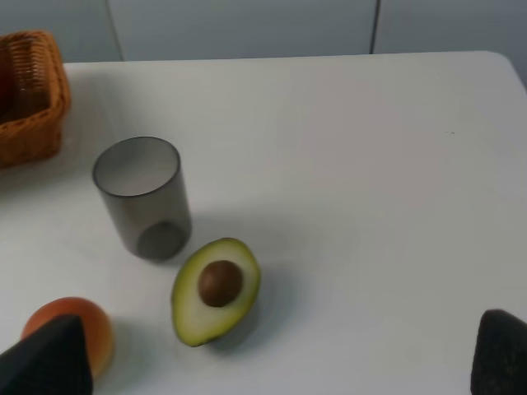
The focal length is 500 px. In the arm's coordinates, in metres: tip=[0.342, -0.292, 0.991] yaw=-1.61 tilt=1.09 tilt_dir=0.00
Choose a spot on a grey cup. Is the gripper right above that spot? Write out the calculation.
Grey cup: pixel (142, 197)
Going straight down, the gripper lands: below the image
Error right in the image ≈ -0.100 m
Error up in the image ≈ 0.192 m
Image right, in the arm's axes = (cos(yaw), sin(yaw)) = (cos(-1.61), sin(-1.61)) = (-0.039, -0.999)
Image up, in the arm's axes = (-sin(yaw), cos(yaw)) = (0.999, -0.039)
Move = error right × image right + error up × image up = -0.100 × (-0.039, -0.999) + 0.192 × (0.999, -0.039) = (0.196, 0.092) m
Target = tip + move = (0.342, -0.292) + (0.196, 0.092) = (0.538, -0.200) m
Distance to move = √(0.196² + 0.092²) = 0.217 m
Lined up (within 0.02 m)? 0.217 ≥ 0.02, so no
